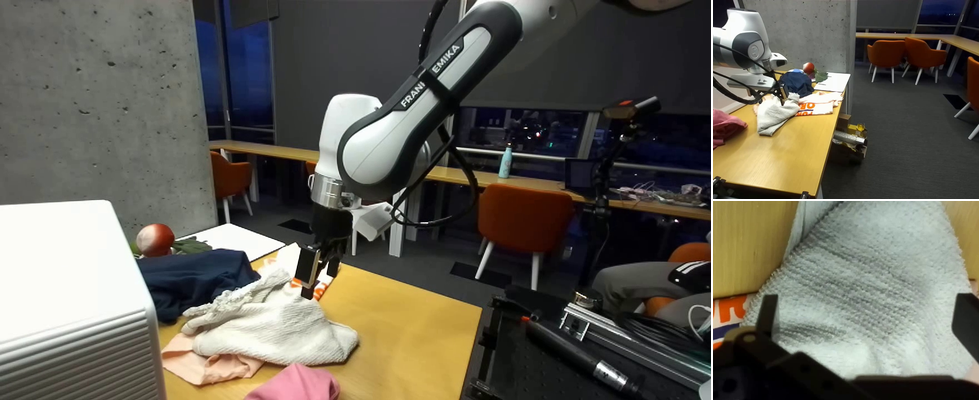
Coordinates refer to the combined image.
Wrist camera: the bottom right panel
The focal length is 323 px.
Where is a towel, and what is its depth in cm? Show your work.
Pixel: (876, 254)
Opposite edges: (794, 218), (971, 288)
Span in the image = sqrt((971 - 794)^2 + (288 - 218)^2) = 190 px
Real span ≈ 15.4 cm
Distance from the camera = focal length * real span / span in the image = 323 * 15.4 / 190 = 26.2 cm
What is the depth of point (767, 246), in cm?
26.4
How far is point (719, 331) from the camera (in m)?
0.29
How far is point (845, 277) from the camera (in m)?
0.24
